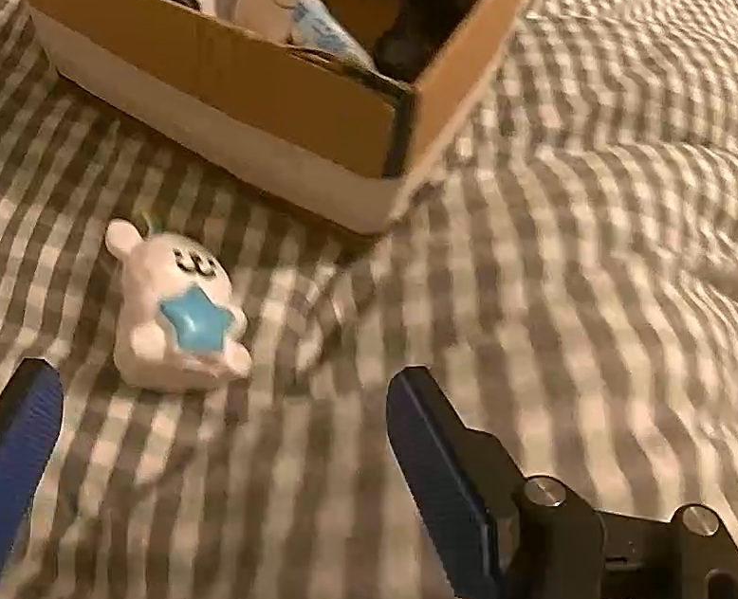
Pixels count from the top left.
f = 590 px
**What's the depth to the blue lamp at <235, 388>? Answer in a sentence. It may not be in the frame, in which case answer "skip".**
skip

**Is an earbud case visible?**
no

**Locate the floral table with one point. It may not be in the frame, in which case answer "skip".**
skip

**Find the distance between point <317, 597> and the camera. Answer in a sentence.**
That's 0.134 meters.

**Can you measure point <549, 203> to the checked bedspread at <654, 303>? Tell me briefly. It may not be in the frame, in which case answer "skip".**
Estimated: 0.070 meters.

**Tell me the distance from the viewpoint to point <662, 225>. Tell me briefly.**
Approximately 0.246 meters.

**How far away does the white figurine sit from the point where this was shot? Tell me briefly. It may not be in the frame, in which case answer "skip".**
0.200 meters, roughly.

